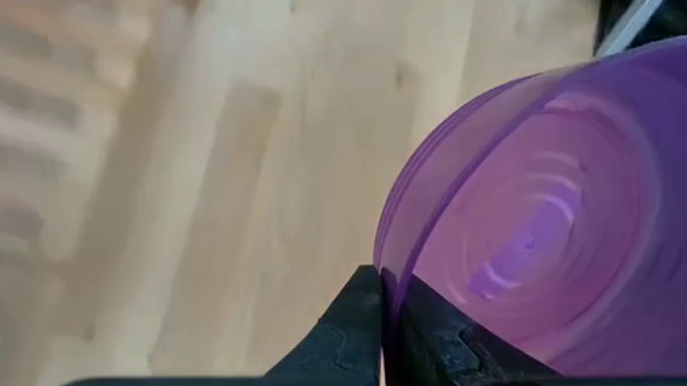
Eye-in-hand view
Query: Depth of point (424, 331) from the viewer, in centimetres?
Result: 6.9
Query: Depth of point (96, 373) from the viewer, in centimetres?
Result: 34.0
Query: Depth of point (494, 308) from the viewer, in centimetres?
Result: 13.5
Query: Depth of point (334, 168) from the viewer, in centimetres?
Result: 43.1
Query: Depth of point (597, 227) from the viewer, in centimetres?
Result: 13.5
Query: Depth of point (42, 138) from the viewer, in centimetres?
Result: 20.3
